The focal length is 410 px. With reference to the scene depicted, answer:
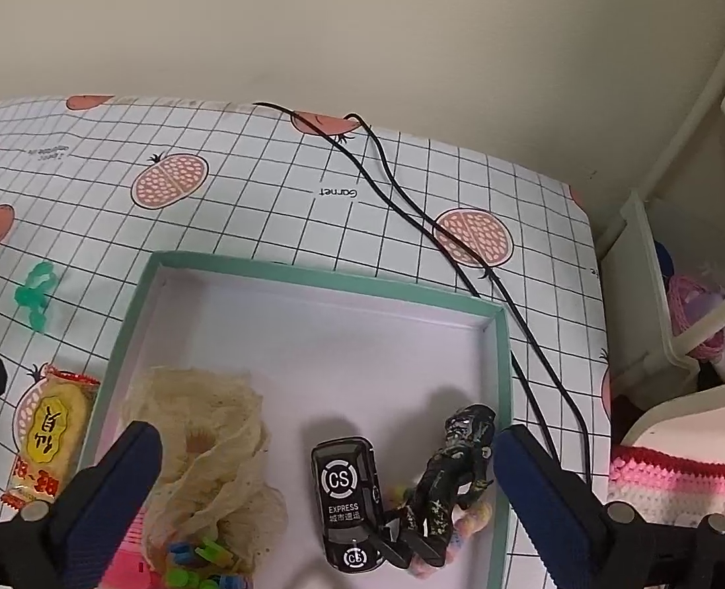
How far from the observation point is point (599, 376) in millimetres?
266

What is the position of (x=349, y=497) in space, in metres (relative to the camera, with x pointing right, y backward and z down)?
(-0.004, -0.183, 0.100)

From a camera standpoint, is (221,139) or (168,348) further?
(221,139)

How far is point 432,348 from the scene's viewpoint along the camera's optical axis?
24.5 cm

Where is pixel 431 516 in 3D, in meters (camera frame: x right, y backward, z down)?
(0.037, -0.178, 0.110)

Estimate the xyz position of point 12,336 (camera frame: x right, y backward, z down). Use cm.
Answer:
(-26.5, -22.2, 3.2)

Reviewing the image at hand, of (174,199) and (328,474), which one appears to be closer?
(328,474)

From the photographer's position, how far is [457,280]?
0.292 m

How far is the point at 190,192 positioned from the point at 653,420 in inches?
15.82

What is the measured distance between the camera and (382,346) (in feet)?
0.803

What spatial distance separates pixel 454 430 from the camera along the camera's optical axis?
0.705ft

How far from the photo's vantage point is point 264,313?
0.827 ft

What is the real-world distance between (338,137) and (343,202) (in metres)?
0.087

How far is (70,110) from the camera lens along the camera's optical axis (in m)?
0.372

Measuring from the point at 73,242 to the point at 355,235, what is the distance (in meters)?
0.234

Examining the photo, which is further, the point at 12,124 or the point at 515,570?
the point at 12,124

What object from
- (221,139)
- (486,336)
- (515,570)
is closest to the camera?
(515,570)

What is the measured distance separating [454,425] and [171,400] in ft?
0.516

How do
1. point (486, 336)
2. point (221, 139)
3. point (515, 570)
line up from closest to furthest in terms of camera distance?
1. point (515, 570)
2. point (486, 336)
3. point (221, 139)

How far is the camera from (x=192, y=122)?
35.9cm

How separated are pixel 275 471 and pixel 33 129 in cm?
49.9

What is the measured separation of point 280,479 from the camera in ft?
0.669

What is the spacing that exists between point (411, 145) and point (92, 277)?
304 mm
